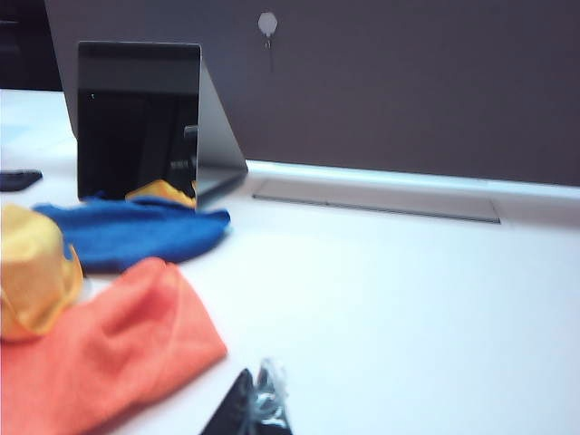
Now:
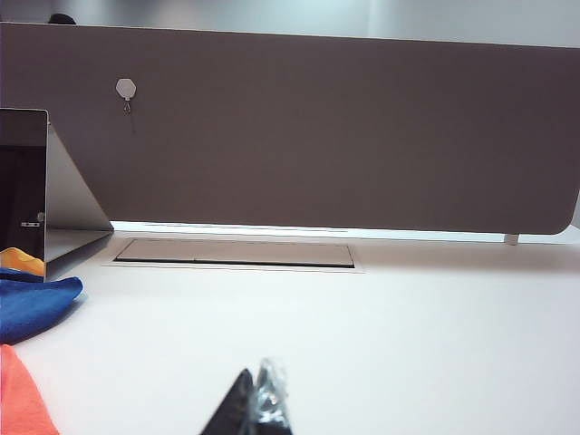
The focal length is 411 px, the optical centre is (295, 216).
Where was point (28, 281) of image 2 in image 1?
[182, 210]
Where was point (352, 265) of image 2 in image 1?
[498, 221]
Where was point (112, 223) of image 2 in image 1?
[247, 162]
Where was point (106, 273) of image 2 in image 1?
[247, 208]
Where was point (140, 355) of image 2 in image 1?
[289, 287]
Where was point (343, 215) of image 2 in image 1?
[489, 165]
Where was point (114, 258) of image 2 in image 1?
[251, 196]
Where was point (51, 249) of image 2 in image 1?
[199, 183]
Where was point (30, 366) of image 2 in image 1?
[193, 285]
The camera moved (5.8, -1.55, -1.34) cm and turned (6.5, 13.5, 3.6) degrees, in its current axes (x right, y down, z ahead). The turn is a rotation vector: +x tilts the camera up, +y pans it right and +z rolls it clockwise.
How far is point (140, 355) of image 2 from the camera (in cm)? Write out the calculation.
Match in image 1: (289, 287)
Lens distortion: small
Without the rotation = (289, 287) rotated by (-6.5, -13.5, -3.6) degrees = (195, 343)
Disparity in x = 195 - 140 = 55 px
Pixels from centre = 195 - 295 = -100 px
Depth = (focal length × move right - pixels from centre × move ahead) / disparity = (411 × 5.8 - (-100) × (-1.34)) / 55 = (2383.8 - 134) / 55 = 2249.8 / 55 = 40.9 cm
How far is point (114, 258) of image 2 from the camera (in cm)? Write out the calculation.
Match in image 1: (251, 196)
Lens distortion: small
Without the rotation = (251, 196) rotated by (-6.5, -13.5, -3.6) degrees = (149, 249)
Disparity in x = 149 - 114 = 35 px
Pixels from centre = 149 - 295 = -146 px
Depth = (focal length × move right - pixels from centre × move ahead) / disparity = (411 × 5.8 - (-146) × (-1.34)) / 35 = (2383.8 - 195.64) / 35 = 2188.16 / 35 = 62.5 cm
